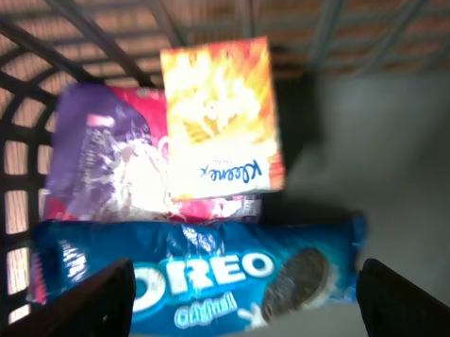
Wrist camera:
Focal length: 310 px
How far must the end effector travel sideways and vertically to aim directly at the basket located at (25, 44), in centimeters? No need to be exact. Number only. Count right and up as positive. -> [-10, 6]
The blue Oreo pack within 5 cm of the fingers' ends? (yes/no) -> no
